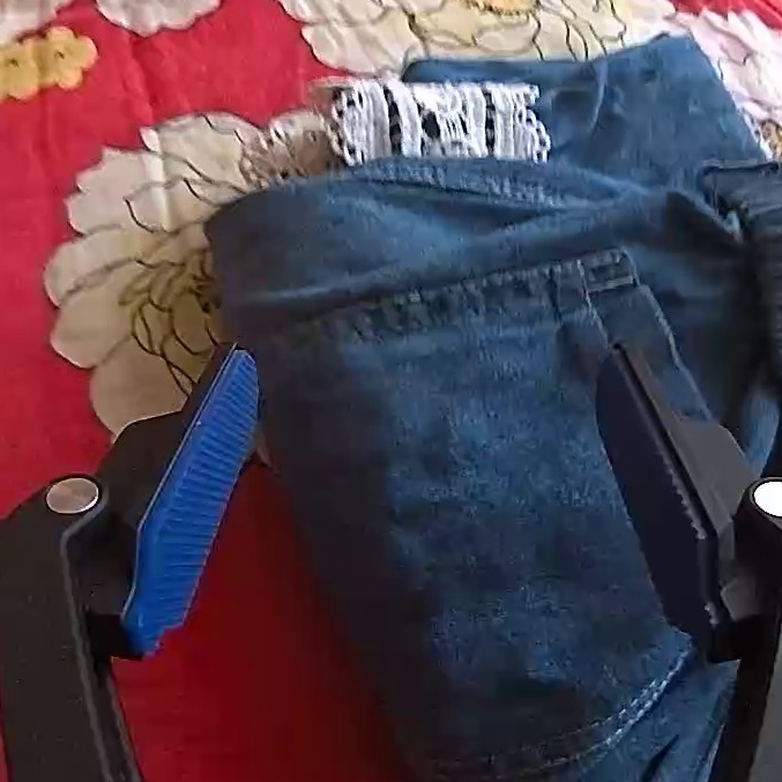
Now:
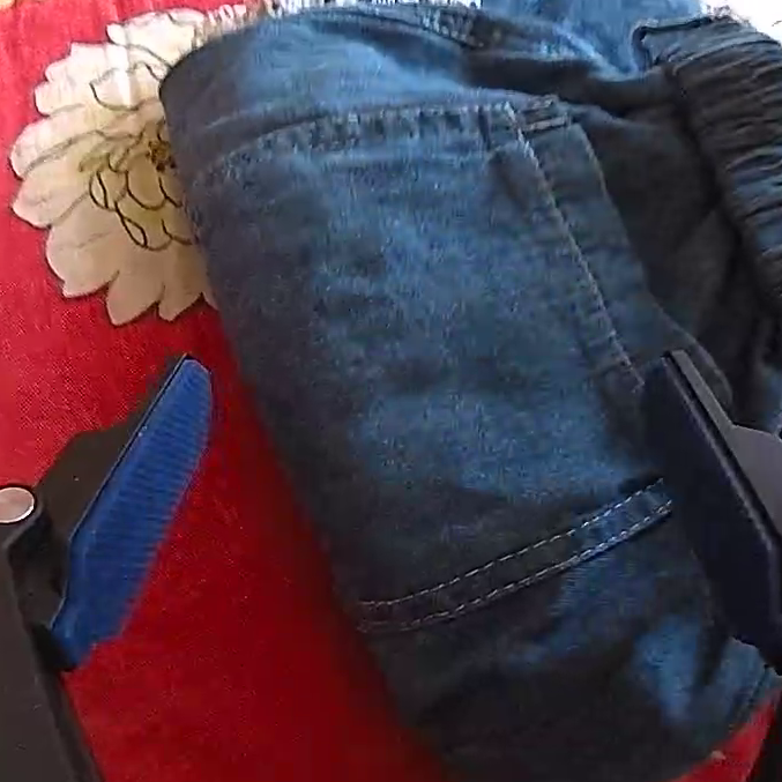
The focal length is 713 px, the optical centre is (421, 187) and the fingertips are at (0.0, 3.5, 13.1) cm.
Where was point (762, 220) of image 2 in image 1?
out of view
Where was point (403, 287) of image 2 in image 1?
[473, 488]
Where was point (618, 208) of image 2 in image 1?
[690, 378]
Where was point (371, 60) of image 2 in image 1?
[436, 219]
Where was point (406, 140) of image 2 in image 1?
[472, 317]
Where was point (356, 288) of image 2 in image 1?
[426, 492]
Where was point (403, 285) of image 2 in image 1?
[473, 485]
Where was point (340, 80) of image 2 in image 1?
[405, 247]
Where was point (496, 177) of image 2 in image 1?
[563, 349]
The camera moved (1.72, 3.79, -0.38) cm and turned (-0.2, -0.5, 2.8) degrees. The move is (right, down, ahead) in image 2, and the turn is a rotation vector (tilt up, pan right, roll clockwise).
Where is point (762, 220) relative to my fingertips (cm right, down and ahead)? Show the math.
In image 1: out of view, so can't triangulate
Depth by eye ≈ 14.4 cm
Right of the camera ≈ 7.5 cm
Down from the camera ≈ 0.7 cm
Offset = (right, down, depth) − fingertips = (7.5, 0.7, 14.4) − (0.0, 3.5, 13.1) = (7.5, -2.8, 1.3) cm
Between the fingers? no
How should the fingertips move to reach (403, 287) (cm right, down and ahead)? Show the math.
In image 1: (473, 488)
Lens distortion: too large to triangulate
Depth by eye ≈ 13.1 cm
Right of the camera = (x − centre x) × depth ÷ focal length = (403 − 421) × 13.1 ÷ 713 = -0.3 cm
Down from the camera = (y − centre y) × depth ÷ focal length = (287 − 187) × 13.1 ÷ 713 = 1.8 cm
Offset = (right, down, depth) − fingertips = (-0.3, 1.8, 13.1) − (0.0, 3.5, 13.1) = (-0.3, -1.7, 0.0) cm
Between the fingers? maybe
